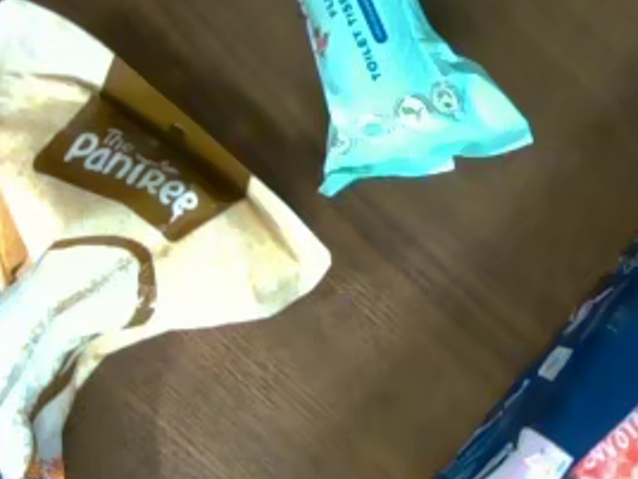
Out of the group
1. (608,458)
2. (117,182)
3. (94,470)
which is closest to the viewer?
(608,458)

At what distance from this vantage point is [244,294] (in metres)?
0.30

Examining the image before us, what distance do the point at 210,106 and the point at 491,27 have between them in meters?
0.12

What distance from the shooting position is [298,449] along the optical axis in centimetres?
32.1

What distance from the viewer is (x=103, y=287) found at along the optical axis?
0.913 ft

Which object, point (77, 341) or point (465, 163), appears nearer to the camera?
point (77, 341)

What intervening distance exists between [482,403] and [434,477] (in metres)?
0.04

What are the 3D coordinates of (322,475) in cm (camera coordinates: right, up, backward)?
(0.3, -9.5, -32.0)

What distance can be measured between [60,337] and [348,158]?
12.0 centimetres

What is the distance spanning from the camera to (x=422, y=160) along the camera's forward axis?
0.29 meters

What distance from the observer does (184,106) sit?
1.076 feet

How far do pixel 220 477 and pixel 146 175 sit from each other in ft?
0.41

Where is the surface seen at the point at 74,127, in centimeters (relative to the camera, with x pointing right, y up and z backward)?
(-8.9, 4.2, -30.0)

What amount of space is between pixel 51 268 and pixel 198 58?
11.0cm

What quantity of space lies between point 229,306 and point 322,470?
0.08 metres

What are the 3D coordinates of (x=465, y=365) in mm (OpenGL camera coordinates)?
(62, -53, -322)

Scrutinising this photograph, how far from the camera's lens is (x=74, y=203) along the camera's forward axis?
0.922ft

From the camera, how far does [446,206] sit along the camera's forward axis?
325mm

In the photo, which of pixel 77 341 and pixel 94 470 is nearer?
pixel 77 341

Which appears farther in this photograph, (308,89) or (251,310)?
(308,89)

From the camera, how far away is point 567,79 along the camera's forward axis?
0.33 meters

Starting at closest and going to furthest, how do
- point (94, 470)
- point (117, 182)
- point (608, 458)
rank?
1. point (608, 458)
2. point (117, 182)
3. point (94, 470)

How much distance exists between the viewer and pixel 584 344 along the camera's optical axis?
0.906 ft
